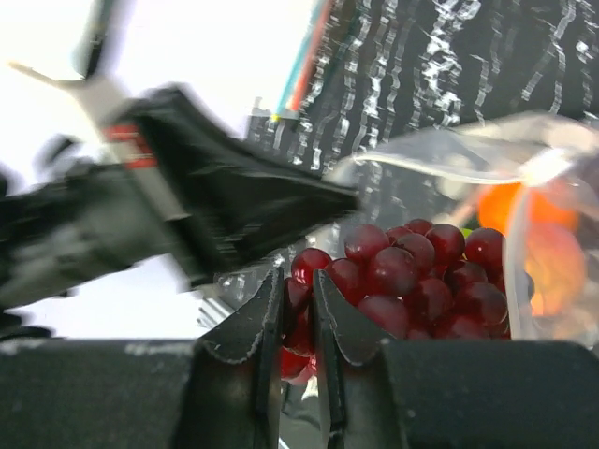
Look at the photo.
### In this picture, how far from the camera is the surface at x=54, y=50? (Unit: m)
0.140

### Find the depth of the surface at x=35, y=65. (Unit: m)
0.142

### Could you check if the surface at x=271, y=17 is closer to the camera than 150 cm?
yes

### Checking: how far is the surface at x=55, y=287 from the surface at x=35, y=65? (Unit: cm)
11.4

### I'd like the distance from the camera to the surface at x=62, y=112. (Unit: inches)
6.1

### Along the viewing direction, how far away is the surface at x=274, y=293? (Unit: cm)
11.1

